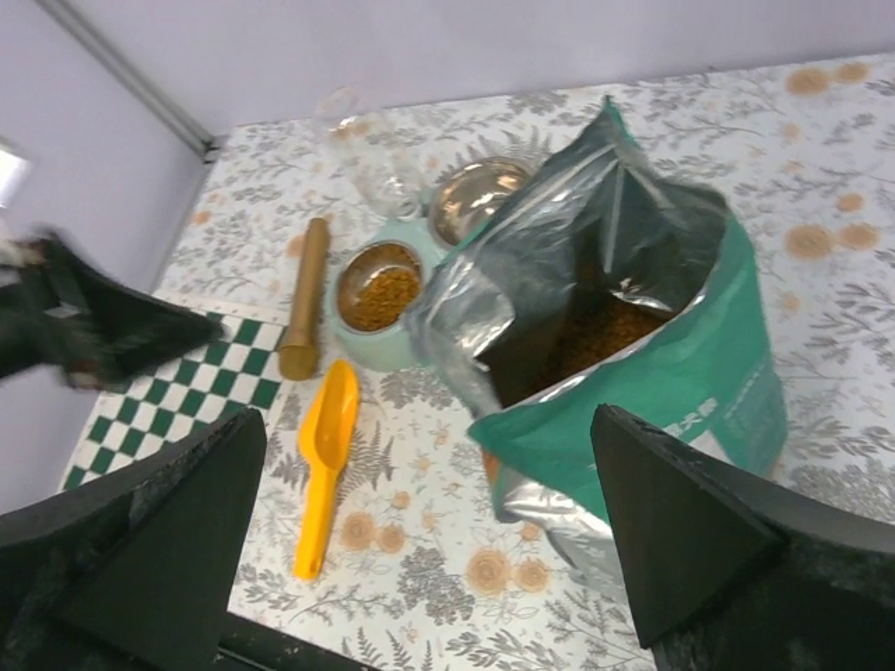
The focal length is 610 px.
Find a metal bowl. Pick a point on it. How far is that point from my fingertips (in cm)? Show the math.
Where the fingertips would meet: pixel (427, 417), depth ≈ 14.9 cm
Metal bowl: pixel (480, 185), depth ≈ 70.9 cm
Ahead = object depth - fingertip depth = 70.9 - 14.9 = 56.0 cm
Right of the fingertips ≈ 5.9 cm
Down from the fingertips ≈ -20.3 cm
Straight-line distance = sqrt(ahead^2 + right^2 + down^2) = sqrt(56.0^2 + 5.9^2 + (-20.3)^2) = 59.9 cm
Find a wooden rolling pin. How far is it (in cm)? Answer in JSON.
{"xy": [299, 343], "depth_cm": 71.5}
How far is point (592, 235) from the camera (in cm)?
29.3
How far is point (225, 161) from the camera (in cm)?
100.6
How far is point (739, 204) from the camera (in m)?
0.615
